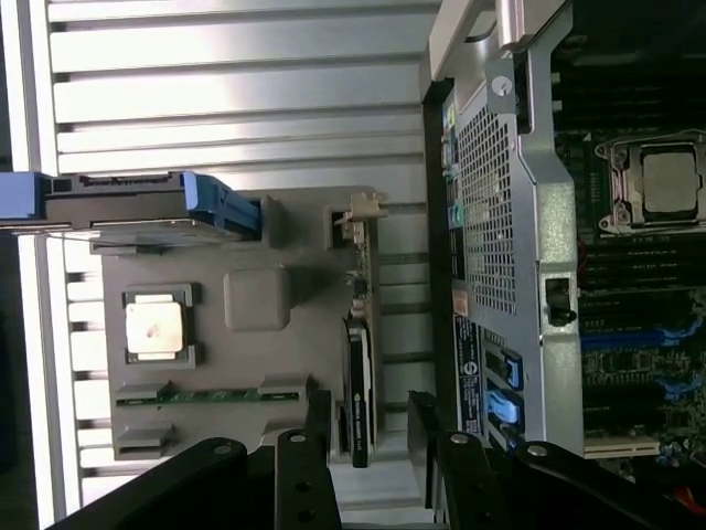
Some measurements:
sensor-to-point at (372,400) distance: 268 millimeters
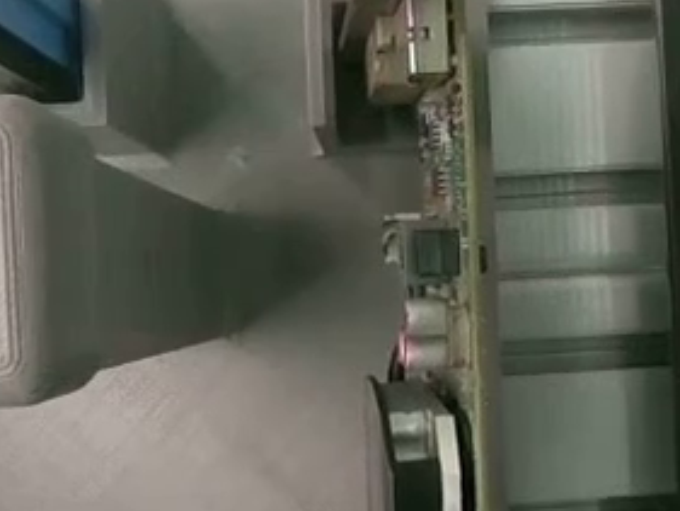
sensor-to-point at (143,158) distance: 227 millimeters
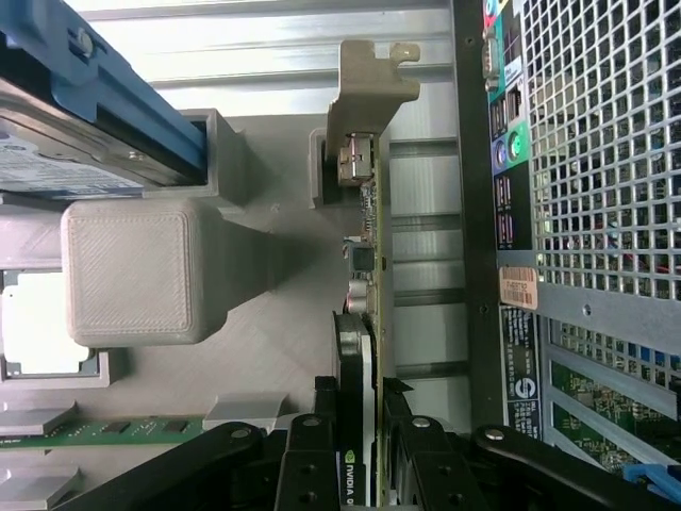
sensor-to-point at (136,430) distance: 207 millimeters
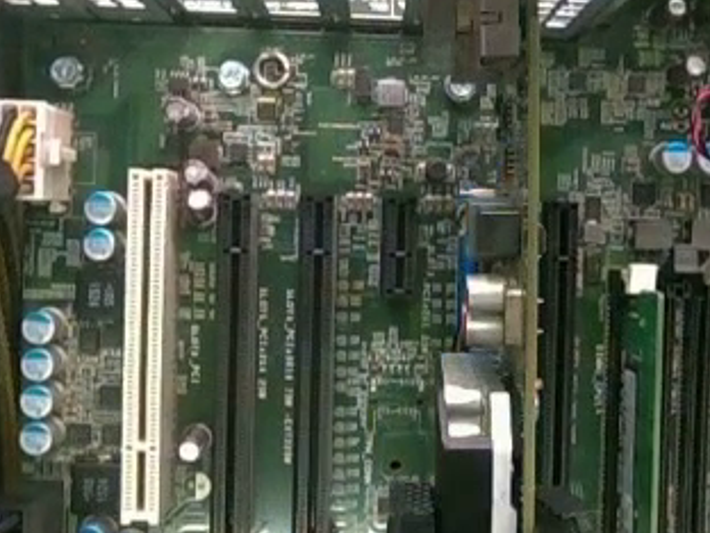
sensor-to-point at (458,99) distance: 231 millimeters
